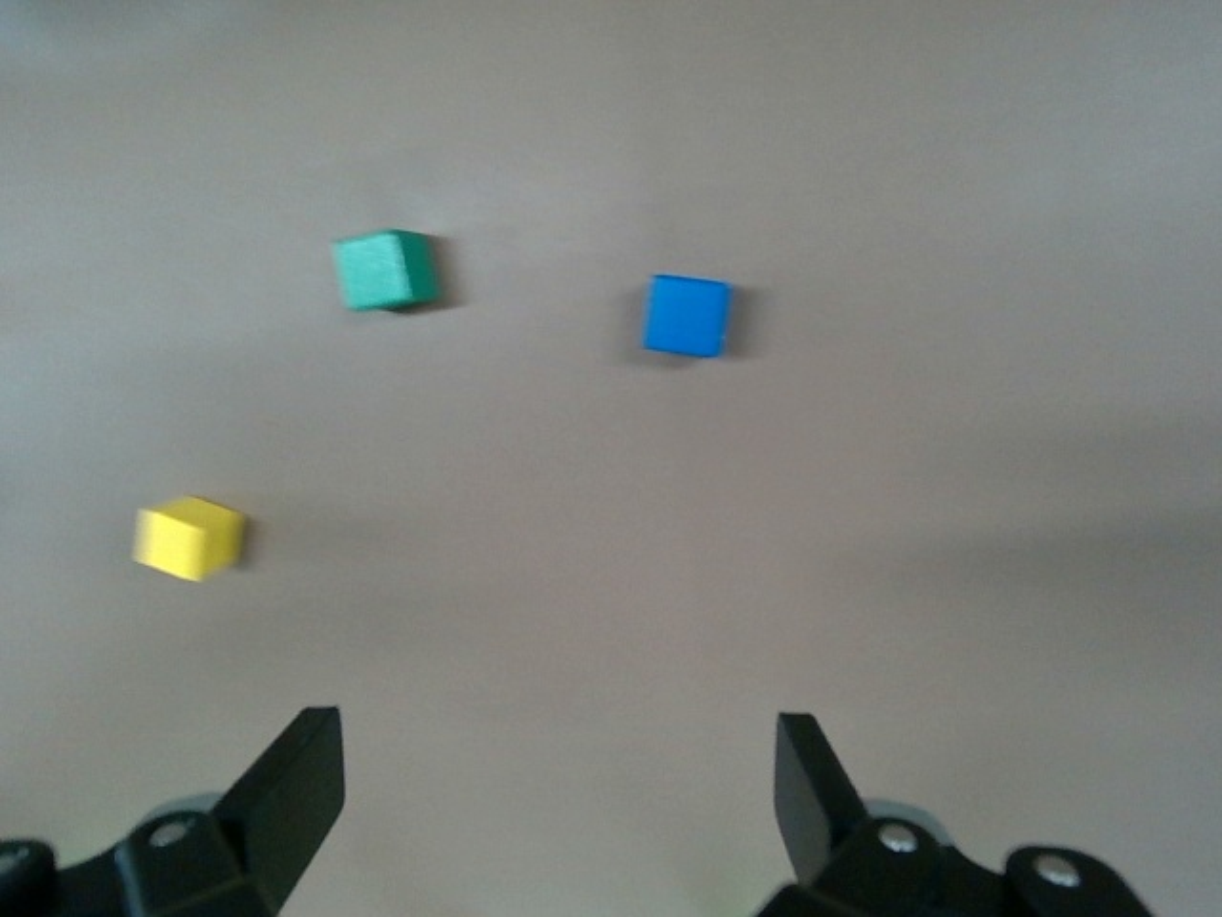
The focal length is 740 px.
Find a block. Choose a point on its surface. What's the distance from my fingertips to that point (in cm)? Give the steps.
Where the fingertips would meet: at (567, 730), depth ≈ 16.4 cm
Block: at (188, 535), depth ≈ 59.3 cm
Ahead = object depth - fingertip depth = 59.3 - 16.4 = 42.9 cm
Right of the fingertips ≈ -33.5 cm
Down from the fingertips ≈ 0.0 cm
Distance = √(ahead² + right² + down²) = √(42.9² + (-33.5)² + 0.0²) = 54.4 cm
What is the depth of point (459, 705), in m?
0.641
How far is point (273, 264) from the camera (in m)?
0.583
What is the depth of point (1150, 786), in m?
0.542
